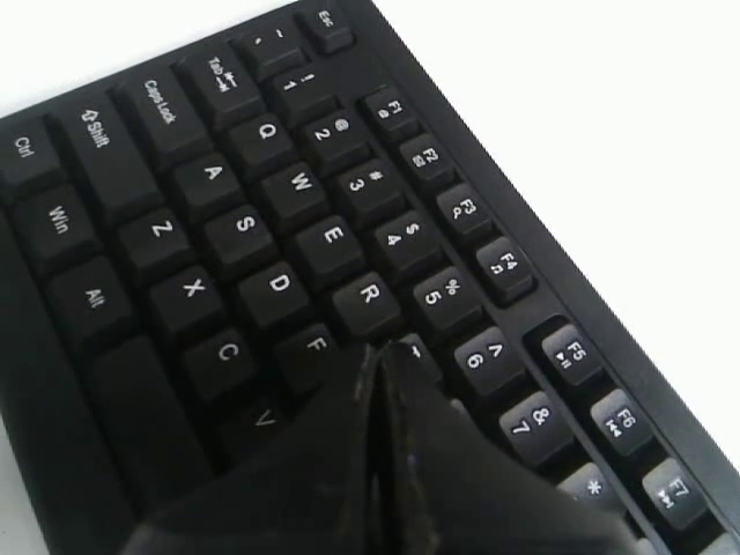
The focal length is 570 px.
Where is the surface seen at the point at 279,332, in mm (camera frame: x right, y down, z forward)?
(-22, 19, 141)

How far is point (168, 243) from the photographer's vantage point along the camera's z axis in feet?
0.482

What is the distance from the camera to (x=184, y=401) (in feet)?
0.440

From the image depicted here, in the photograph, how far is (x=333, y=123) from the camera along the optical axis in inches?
6.50

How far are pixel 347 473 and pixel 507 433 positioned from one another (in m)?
0.078

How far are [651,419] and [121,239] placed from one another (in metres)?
0.140

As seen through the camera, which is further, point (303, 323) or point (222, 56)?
point (222, 56)

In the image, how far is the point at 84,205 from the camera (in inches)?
5.95

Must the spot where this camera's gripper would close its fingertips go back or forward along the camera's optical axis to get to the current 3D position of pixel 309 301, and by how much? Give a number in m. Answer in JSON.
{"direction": "forward", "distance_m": 0.024}

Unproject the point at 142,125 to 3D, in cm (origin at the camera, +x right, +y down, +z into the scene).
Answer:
(-6.3, -3.6, 16.0)

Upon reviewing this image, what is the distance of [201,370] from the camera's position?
0.135 metres

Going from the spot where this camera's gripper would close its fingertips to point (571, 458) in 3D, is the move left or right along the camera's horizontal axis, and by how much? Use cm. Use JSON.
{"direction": "right", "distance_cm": 4.6}

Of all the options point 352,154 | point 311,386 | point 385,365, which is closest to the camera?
point 385,365

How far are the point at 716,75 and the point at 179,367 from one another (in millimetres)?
211

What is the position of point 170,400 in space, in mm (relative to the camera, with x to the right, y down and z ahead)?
(-46, 34, 132)

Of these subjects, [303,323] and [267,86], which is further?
[267,86]

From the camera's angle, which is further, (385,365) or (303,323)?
(303,323)

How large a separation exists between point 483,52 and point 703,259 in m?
0.101

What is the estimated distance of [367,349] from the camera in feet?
0.365

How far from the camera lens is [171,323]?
0.455ft

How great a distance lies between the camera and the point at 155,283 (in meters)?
0.144

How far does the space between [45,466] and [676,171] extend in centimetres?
20.3

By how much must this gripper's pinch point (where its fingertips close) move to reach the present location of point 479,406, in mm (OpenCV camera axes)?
(25, 3, 19)

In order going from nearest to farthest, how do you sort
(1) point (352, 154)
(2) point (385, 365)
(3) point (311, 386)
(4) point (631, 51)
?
(2) point (385, 365)
(3) point (311, 386)
(1) point (352, 154)
(4) point (631, 51)

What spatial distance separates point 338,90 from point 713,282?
0.429ft

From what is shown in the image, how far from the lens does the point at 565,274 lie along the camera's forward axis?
0.510 feet

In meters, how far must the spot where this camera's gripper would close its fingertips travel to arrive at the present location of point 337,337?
0.028
